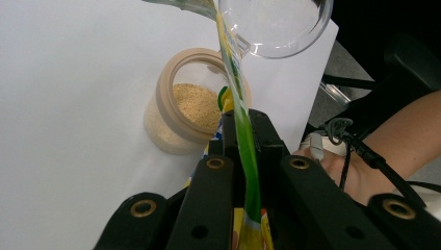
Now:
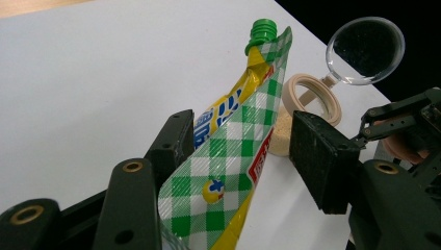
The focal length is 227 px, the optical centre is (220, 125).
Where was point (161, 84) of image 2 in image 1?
out of view
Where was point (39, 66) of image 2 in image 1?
out of view
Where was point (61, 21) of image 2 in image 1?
out of view
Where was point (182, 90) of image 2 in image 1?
[14, 94]
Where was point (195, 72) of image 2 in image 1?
[34, 54]
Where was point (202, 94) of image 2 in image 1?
[54, 92]
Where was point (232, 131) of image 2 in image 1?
moved
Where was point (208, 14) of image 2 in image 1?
out of view
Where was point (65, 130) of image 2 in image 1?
out of view
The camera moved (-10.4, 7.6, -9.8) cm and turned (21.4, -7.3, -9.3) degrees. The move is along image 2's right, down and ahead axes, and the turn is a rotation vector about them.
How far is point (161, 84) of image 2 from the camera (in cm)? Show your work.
Same point in image 1: out of view, so can't triangulate
Estimated depth ≈ 31.5 cm
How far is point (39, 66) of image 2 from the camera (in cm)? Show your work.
Same point in image 1: out of view, so can't triangulate
Estimated depth ≈ 26.1 cm
